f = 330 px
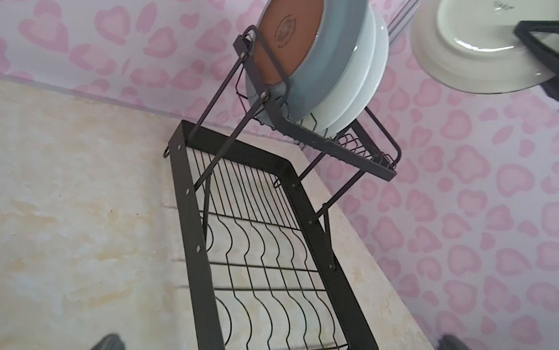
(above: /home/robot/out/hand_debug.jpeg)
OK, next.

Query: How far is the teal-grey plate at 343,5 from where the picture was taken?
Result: Approximately 352 millimeters
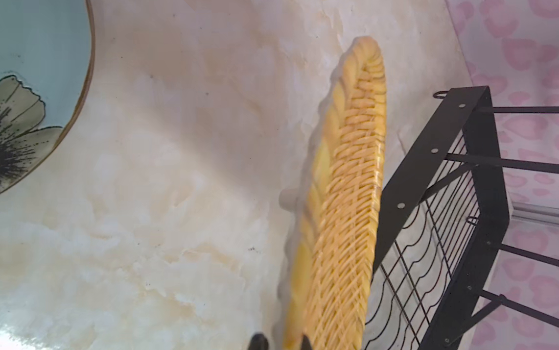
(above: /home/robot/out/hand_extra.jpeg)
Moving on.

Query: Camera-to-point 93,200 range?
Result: Approximately 229 millimeters
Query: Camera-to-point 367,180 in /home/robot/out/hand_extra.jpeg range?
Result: Approximately 182 millimeters
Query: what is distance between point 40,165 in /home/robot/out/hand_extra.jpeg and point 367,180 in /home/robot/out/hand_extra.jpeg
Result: Approximately 188 millimeters
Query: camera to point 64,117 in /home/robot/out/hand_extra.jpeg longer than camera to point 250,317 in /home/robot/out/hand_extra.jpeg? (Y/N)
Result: N
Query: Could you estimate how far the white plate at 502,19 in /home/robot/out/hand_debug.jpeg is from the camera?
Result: Approximately 386 millimeters
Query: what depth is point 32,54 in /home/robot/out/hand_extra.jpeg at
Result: Approximately 191 millimeters
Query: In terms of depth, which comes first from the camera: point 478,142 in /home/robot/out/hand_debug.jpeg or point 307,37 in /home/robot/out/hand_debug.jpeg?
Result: Point 307,37 in /home/robot/out/hand_debug.jpeg
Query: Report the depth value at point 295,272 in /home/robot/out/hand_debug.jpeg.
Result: Approximately 588 millimeters
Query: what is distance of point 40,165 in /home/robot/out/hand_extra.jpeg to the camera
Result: Approximately 190 millimeters
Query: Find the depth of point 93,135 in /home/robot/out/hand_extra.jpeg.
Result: Approximately 225 millimeters
